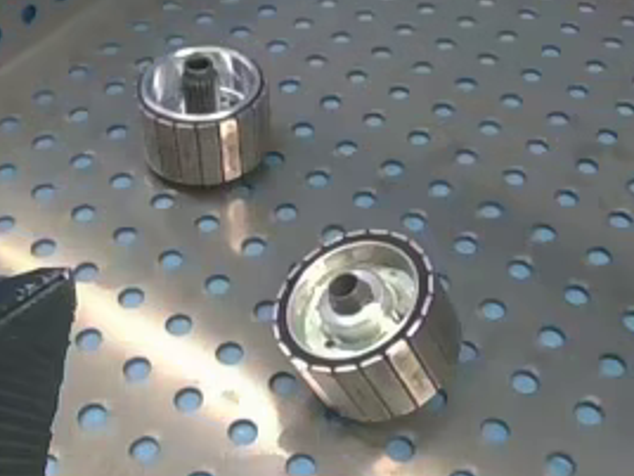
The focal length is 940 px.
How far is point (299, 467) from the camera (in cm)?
22.0
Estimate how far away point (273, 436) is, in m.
0.226
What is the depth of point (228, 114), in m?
0.272
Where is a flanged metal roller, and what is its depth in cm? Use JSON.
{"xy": [367, 320], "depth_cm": 21.2}
